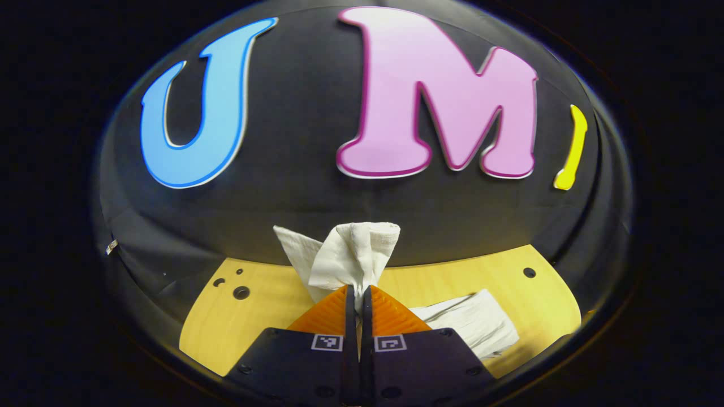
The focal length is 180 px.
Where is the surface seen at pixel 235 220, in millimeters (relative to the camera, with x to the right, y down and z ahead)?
(-239, 29, 285)

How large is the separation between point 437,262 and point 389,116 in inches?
17.00

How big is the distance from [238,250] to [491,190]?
0.59 meters

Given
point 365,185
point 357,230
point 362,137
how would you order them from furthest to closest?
point 365,185 > point 362,137 > point 357,230

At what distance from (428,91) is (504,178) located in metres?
0.21

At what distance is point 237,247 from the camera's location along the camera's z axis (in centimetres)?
37.3

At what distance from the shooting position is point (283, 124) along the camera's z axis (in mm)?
178

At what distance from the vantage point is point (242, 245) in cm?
36.5

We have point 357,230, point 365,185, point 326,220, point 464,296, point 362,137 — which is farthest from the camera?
point 464,296

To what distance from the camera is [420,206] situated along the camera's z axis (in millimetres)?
272

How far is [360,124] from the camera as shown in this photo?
184 mm

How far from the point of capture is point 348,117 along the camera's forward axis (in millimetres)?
179

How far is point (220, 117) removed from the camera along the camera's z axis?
0.491 ft

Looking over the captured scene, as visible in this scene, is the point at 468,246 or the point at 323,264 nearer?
the point at 323,264

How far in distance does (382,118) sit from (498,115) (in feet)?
0.56

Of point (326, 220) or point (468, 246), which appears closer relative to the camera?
point (326, 220)

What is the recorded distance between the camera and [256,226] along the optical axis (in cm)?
30.1

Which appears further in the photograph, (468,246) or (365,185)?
(468,246)

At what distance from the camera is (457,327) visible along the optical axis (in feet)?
0.83

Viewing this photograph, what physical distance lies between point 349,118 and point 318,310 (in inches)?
8.10

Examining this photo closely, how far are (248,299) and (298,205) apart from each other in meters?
0.34

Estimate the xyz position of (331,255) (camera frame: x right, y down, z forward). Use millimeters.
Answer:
(-26, 47, 150)

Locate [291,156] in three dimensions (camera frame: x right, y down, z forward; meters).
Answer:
(-0.087, -0.072, 0.206)
